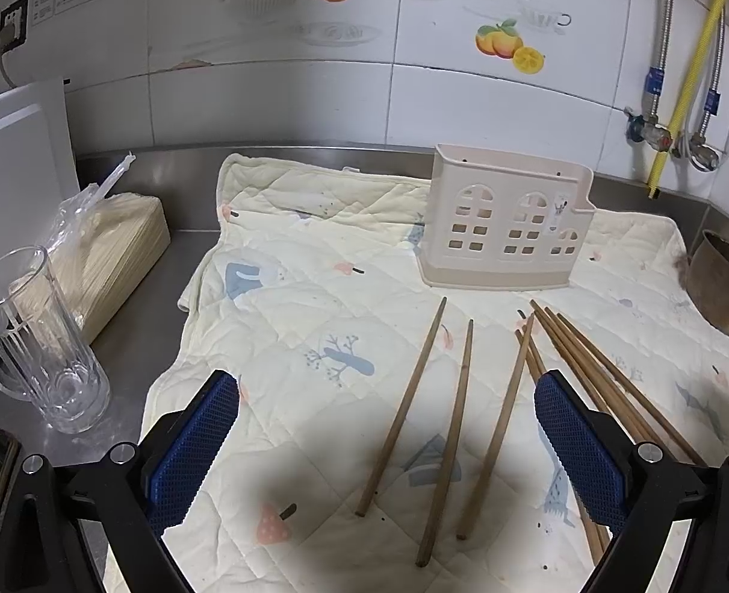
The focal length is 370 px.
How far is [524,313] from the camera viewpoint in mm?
366

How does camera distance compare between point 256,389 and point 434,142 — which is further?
point 434,142

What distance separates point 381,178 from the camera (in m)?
0.430

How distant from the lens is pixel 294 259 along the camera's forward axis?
0.414 m

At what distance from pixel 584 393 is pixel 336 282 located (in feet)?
0.887

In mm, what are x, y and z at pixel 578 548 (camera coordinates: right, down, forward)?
(136, 171, 173)

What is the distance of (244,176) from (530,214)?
33.1cm

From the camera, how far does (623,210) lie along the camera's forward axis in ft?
1.562

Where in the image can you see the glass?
(38, 338)

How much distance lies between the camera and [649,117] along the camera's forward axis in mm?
370

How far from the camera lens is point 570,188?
32.6 cm

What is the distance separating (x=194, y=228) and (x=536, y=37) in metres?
0.532

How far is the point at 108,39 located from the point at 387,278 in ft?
1.680

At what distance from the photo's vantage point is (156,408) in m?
0.242

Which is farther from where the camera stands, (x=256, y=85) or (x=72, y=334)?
(x=256, y=85)

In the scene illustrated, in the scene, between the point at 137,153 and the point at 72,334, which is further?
the point at 137,153

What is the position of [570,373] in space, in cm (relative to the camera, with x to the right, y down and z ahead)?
(19.0, 7.5, 30.2)

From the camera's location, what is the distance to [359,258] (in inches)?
17.00
